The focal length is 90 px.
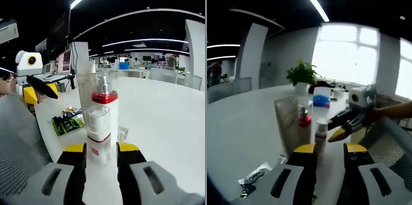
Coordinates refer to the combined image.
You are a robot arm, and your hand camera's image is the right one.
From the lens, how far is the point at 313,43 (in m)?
2.103

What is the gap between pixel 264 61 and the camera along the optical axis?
2827 mm

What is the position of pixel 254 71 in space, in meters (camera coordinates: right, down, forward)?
(-1.699, -0.904, 2.229)

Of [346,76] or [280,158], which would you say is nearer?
[280,158]

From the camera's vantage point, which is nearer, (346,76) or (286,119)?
(286,119)

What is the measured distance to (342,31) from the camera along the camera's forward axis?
1745 millimetres

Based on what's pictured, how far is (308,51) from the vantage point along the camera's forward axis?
7.256ft

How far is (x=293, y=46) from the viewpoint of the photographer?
233.2 centimetres

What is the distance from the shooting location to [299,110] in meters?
0.177

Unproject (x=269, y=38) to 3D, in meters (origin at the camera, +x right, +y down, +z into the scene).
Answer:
(-1.701, -2.388, 2.606)

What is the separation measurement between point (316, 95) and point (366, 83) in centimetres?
179.1

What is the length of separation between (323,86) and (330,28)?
1990 mm

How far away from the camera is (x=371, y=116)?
238 millimetres

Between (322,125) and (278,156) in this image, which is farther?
(278,156)

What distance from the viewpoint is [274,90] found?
3.467ft

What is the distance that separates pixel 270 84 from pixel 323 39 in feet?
7.121

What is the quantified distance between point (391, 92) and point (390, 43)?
52.49 inches

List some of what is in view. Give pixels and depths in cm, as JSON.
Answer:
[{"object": "small white-capped bottle", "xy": [320, 133], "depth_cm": 20.7}, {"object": "red-collared pump bottle", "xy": [305, 117], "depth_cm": 18.9}, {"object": "tall translucent tube", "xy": [286, 123], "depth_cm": 13.6}, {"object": "white tub", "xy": [322, 91], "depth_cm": 66.6}, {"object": "plant", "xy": [301, 74], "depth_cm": 92.2}]
